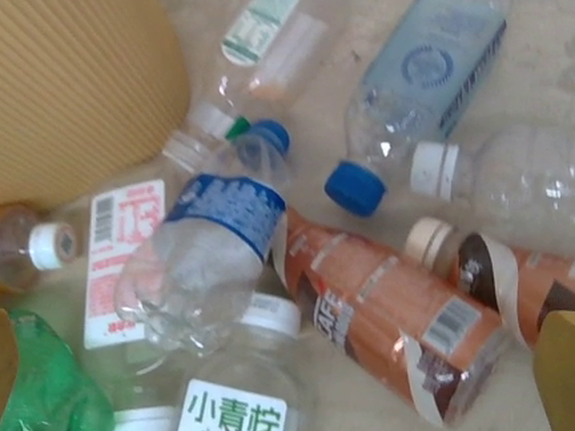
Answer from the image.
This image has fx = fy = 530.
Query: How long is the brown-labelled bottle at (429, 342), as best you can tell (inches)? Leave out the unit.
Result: 4.4
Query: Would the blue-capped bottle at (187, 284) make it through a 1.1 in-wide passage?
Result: No
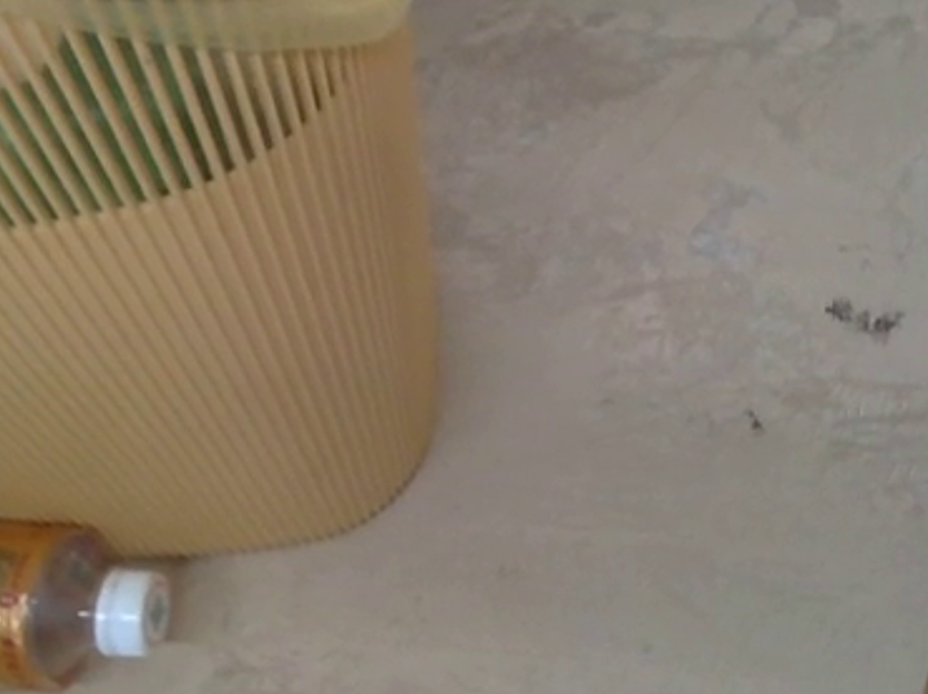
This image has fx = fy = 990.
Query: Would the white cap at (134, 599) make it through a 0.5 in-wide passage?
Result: No
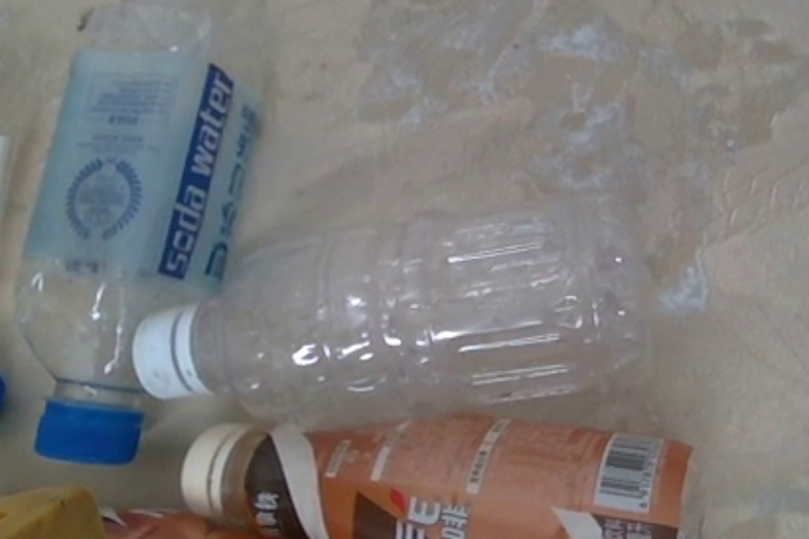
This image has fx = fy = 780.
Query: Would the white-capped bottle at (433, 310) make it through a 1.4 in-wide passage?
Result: No
